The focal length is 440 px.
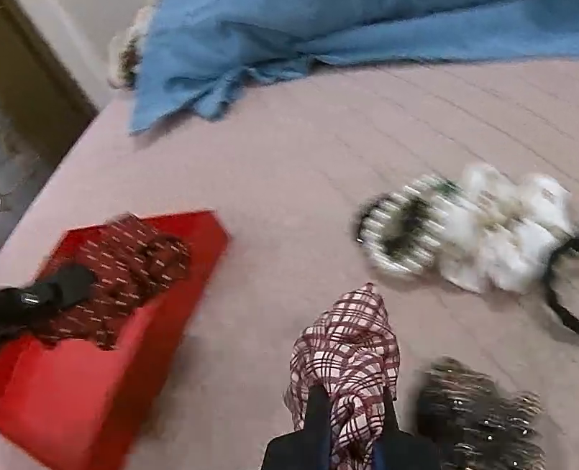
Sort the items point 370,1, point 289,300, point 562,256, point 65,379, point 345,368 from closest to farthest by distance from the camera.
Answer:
point 345,368
point 562,256
point 289,300
point 65,379
point 370,1

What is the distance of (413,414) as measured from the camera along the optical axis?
0.196m

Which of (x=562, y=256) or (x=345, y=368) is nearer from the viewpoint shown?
(x=345, y=368)

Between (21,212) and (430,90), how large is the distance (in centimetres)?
110.2

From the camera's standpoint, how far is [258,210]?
386 mm

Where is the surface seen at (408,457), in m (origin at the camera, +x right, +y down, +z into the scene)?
(0.025, 0.047, 0.082)

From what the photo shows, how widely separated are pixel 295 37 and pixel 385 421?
54.8 centimetres

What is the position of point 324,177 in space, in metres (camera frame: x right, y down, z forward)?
(0.030, -0.050, 0.376)

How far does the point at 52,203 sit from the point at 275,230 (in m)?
0.539

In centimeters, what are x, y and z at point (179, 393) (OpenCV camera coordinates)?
(-7.7, 10.6, 28.1)

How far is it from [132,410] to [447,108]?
1.167ft

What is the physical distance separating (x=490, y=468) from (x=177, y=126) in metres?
0.596

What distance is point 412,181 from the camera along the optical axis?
0.325 metres

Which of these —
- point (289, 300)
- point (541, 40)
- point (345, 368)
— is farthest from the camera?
point (541, 40)

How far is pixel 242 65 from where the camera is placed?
1.968 ft

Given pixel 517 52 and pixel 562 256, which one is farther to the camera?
pixel 517 52

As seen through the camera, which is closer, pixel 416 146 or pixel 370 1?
pixel 416 146

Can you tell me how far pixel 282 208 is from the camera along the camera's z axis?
0.373 metres

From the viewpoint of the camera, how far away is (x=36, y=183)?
110.2 centimetres

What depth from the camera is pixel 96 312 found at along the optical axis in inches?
8.50

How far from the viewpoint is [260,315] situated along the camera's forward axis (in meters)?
0.300

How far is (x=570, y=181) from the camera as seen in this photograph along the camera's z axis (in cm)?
25.7

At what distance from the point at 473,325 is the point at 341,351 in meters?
0.133
